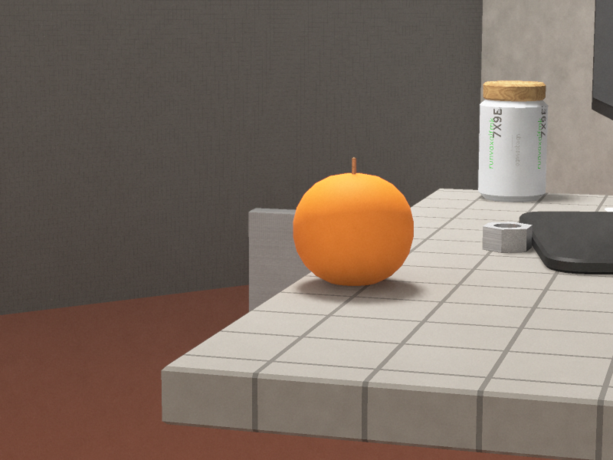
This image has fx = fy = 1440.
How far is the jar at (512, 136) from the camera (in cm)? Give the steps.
Actual size ≈ 10.6 cm
Edges: (511, 202), (514, 81)
Size in pixels = √((514 − 511)² + (202 − 81)²) = 121 px
Distance from the camera = focal length × actual size ÷ size in pixels = 1440 × 10.6 ÷ 121 = 126.1 cm
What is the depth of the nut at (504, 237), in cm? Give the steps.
Actual size ≈ 3.4 cm
Edges: (483, 237), (531, 237)
Size in pixels = 531 − 483 = 48 px
Distance from the camera = focal length × actual size ÷ size in pixels = 1440 × 3.4 ÷ 48 = 102.0 cm
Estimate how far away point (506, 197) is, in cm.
127.9
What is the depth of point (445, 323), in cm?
80.6
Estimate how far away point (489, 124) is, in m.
1.279
